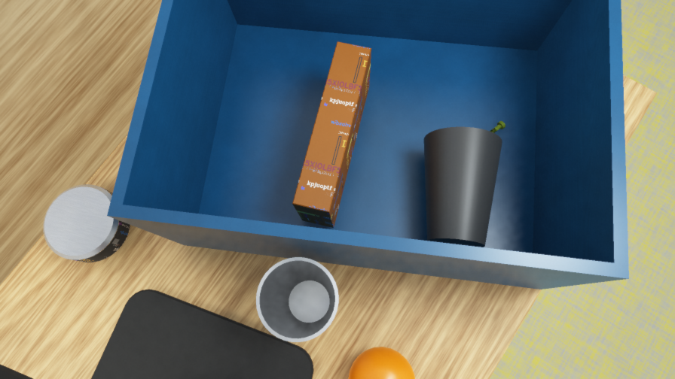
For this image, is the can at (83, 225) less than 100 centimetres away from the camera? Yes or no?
yes
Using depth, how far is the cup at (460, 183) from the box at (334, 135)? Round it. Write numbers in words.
thirteen centimetres
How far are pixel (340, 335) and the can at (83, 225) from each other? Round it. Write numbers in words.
thirty centimetres
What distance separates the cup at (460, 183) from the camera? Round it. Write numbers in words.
forty-six centimetres
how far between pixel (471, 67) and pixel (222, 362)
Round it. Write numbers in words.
forty-five centimetres
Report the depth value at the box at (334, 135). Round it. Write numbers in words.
forty-six centimetres
